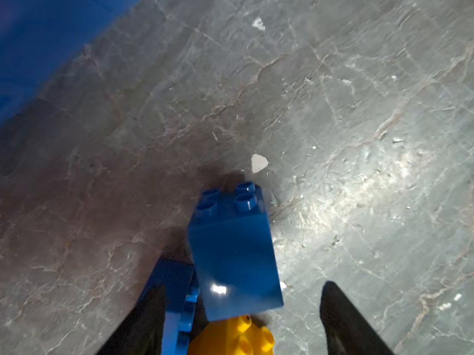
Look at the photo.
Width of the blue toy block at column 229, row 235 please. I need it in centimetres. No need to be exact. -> around 3 cm
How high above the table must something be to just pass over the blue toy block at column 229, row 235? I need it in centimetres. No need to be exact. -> around 3 cm
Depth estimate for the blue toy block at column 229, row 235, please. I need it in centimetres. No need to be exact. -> around 10 cm
